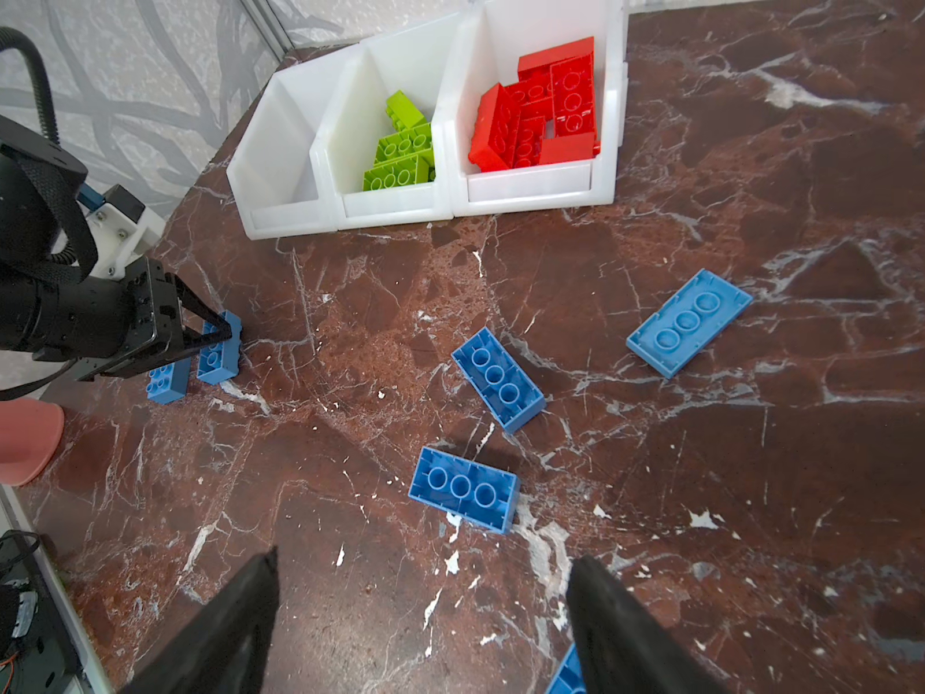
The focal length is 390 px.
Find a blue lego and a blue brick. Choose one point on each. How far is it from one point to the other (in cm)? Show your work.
Blue lego: at (472, 490), depth: about 24.7 cm
Blue brick: at (706, 305), depth: about 24.2 cm
Gap in the image plane: about 18.1 cm
Depth gap = 24.7 - 24.2 = 0.5 cm
Straight-line distance = sqrt(gap in the image plane^2 + depth gap^2) = sqrt(18.1^2 + 0.5^2) = 18.1 cm
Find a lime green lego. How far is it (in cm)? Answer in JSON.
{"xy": [406, 117], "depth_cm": 39.4}
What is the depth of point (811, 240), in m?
0.241
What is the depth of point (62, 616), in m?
0.354
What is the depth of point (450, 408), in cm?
29.0
